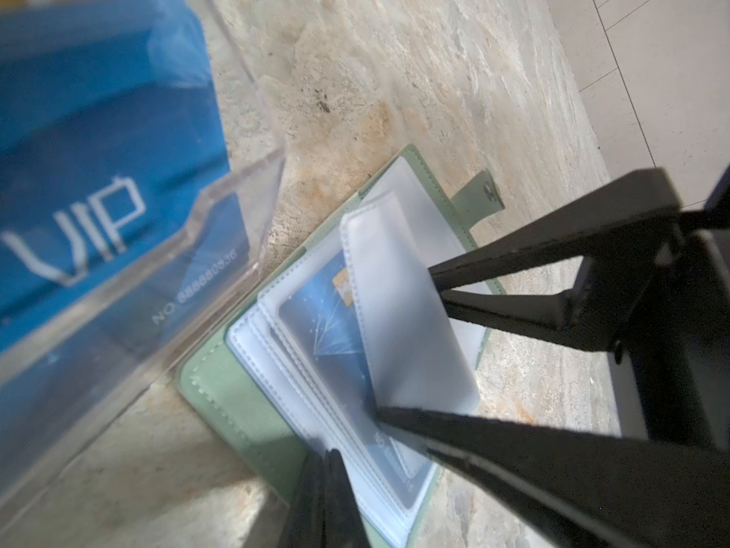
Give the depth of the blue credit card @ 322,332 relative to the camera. It's roughly 10.0 cm from the lens.
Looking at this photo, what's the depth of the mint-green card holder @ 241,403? 8.2 cm, roughly.
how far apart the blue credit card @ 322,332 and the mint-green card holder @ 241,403 Around 3.2 cm.
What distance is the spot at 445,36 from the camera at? The depth is 26.2 cm.
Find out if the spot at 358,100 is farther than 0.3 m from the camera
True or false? false
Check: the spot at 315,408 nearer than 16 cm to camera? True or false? true
